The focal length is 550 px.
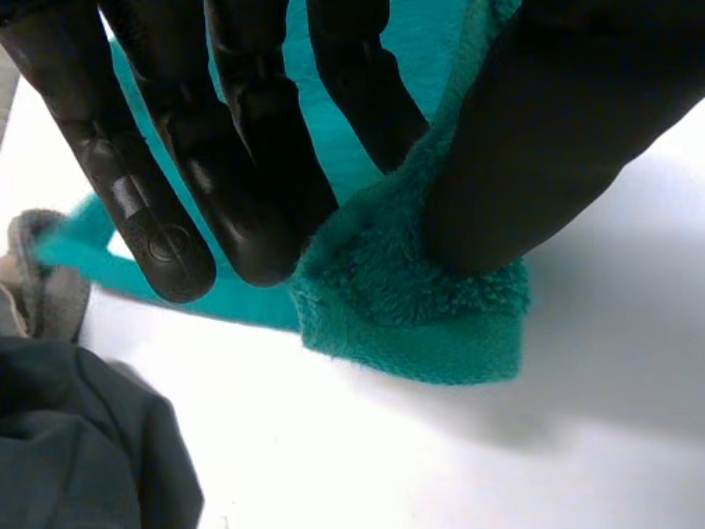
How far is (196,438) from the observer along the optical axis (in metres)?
0.270

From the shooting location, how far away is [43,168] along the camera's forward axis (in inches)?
20.59

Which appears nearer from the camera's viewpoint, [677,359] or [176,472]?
[677,359]

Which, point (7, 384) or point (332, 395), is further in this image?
point (7, 384)

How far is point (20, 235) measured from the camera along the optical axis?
37.8 centimetres

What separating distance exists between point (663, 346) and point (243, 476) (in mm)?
178

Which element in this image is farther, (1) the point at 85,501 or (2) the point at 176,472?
(2) the point at 176,472

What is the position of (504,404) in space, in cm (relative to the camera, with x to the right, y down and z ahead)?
(5.2, 4.8, 18.9)

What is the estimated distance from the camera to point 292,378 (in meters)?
0.246

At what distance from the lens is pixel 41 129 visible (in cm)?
56.0

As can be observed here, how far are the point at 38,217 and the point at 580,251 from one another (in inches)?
14.39

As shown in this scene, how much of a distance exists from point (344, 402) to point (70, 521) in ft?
0.390

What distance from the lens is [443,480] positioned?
0.631ft

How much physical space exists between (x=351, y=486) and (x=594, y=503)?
88 millimetres

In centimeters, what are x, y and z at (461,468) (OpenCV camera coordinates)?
(3.8, 7.2, 19.1)

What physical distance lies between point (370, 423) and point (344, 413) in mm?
14

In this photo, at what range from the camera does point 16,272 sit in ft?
1.242

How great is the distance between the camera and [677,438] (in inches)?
6.34

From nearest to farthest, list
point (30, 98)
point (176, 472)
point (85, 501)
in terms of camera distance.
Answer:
point (85, 501)
point (176, 472)
point (30, 98)

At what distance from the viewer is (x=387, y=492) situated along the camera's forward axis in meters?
0.202

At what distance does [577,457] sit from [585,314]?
1.82 inches

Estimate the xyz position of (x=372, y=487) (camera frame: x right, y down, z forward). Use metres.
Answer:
(0.007, 0.086, 0.206)

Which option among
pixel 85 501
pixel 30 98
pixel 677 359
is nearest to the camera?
pixel 677 359
